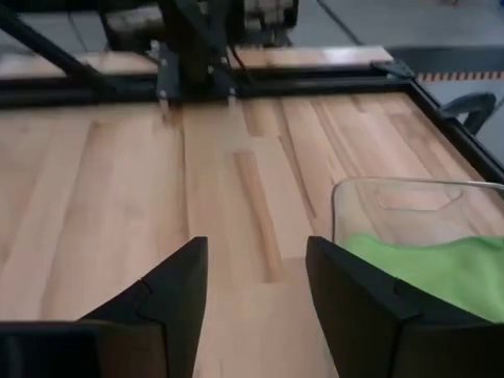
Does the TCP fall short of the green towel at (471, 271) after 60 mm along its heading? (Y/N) Y
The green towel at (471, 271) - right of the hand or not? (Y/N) Y
